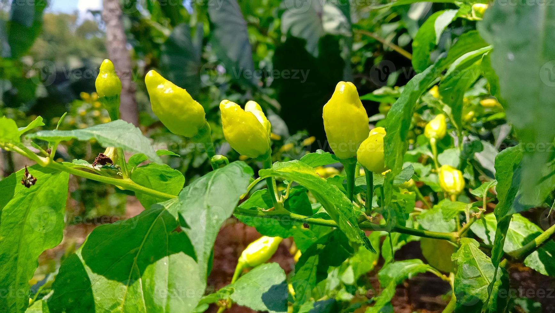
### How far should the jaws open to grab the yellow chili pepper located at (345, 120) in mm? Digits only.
19

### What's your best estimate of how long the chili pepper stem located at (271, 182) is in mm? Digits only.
25

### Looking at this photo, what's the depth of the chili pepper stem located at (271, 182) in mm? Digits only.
173

